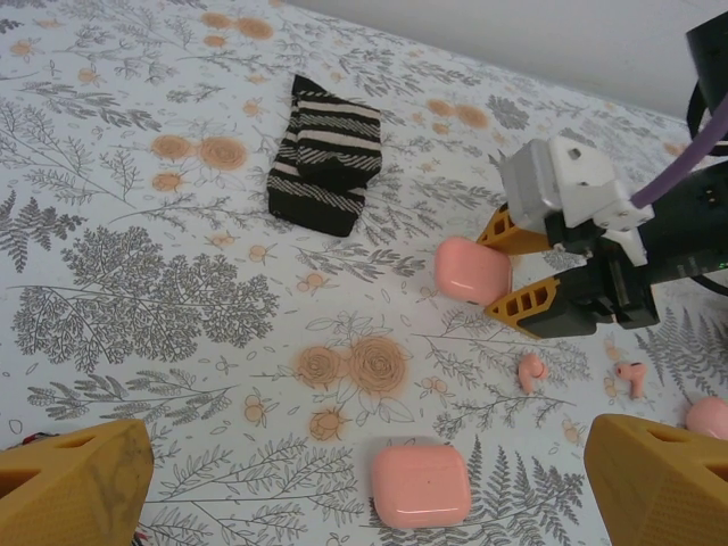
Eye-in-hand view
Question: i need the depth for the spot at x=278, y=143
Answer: Approximately 0.406 meters.

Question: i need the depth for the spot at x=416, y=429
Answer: Approximately 0.297 meters.

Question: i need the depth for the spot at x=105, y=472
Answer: Approximately 0.079 meters.

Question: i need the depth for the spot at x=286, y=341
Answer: Approximately 0.305 meters.

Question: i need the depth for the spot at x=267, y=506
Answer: Approximately 0.249 meters.

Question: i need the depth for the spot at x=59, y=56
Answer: Approximately 0.390 meters.

